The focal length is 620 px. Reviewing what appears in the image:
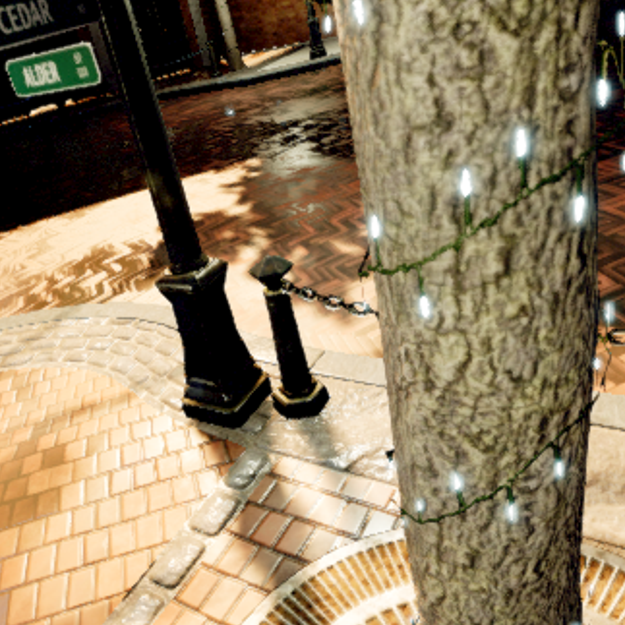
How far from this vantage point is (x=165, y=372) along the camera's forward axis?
3944mm

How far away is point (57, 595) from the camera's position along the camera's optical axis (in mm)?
2524

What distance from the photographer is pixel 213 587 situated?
2.47 meters

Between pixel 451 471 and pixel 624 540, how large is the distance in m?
1.74

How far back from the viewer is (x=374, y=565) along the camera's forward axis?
2424 millimetres

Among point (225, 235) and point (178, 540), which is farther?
point (225, 235)

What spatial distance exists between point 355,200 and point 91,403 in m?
3.54

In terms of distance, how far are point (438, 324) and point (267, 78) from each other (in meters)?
14.6

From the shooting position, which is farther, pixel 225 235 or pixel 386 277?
pixel 225 235

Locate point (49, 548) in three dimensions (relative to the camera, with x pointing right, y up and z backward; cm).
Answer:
(-122, -110, -274)

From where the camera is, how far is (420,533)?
3.84ft

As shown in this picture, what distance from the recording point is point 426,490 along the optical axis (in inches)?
42.8

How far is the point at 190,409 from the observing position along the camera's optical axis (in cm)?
337

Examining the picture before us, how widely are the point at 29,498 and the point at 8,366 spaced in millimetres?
1768

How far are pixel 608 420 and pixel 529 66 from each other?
2.58 meters

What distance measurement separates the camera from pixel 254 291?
498cm

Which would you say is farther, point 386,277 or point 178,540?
point 178,540

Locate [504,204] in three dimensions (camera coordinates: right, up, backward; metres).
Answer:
(0.22, 0.13, -0.76)

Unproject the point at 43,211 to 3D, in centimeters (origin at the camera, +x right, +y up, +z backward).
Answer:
(-387, 144, -843)

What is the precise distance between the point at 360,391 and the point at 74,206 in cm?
645

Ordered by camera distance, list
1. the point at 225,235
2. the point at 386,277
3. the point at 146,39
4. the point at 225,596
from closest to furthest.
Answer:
the point at 386,277 < the point at 225,596 < the point at 225,235 < the point at 146,39

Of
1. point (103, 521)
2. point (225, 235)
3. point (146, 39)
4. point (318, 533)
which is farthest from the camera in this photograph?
point (146, 39)

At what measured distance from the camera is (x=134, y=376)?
403 centimetres
